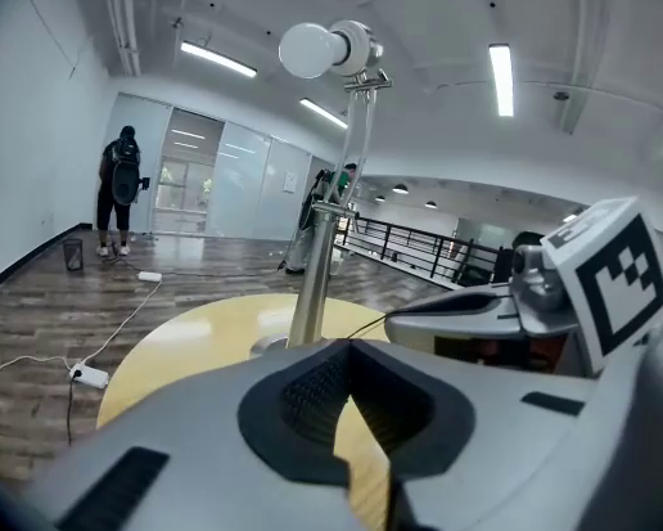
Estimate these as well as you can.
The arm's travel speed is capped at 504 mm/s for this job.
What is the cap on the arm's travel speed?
504 mm/s
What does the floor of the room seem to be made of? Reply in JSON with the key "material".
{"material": "wood or wood-look planks"}
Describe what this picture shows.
A close-up view past a grey and black gripper shows a metal lamp-like stand with a white bulb on a round yellow table, in a large white-walled room with people in the background.
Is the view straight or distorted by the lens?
Distorted, with a wide-angle fisheye look
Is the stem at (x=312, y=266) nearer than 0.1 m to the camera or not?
No.
